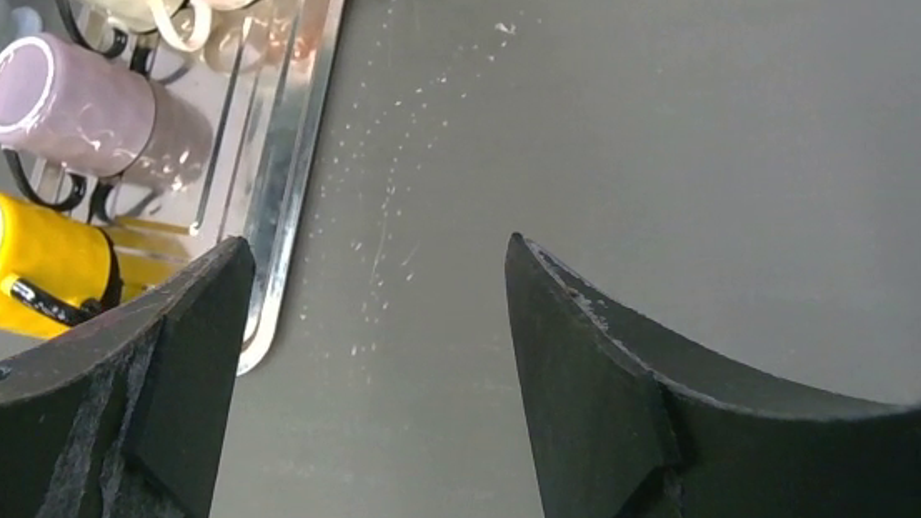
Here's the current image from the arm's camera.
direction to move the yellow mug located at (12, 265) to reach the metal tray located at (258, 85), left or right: right
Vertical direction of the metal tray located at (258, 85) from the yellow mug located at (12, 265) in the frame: up
